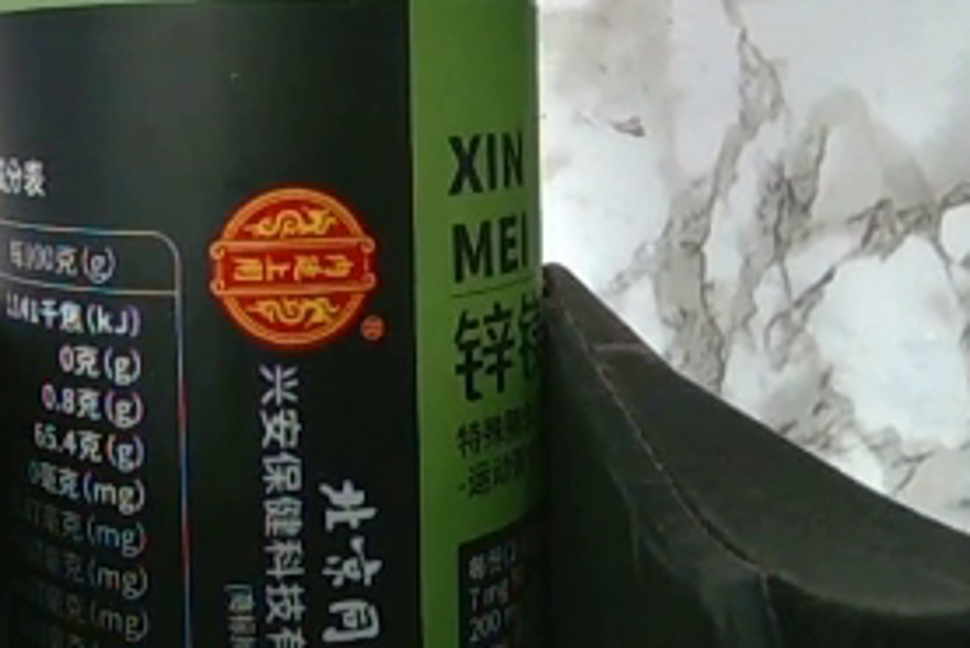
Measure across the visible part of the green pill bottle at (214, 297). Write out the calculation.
Real size ≈ 4.4 cm
Endpoints: (2, 301), (537, 292)
Apparent size = √((537 - 2)² + (301 - 292)²) = 535 px
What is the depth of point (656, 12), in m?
0.422
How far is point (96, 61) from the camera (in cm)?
10.3
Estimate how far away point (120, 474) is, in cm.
10.4
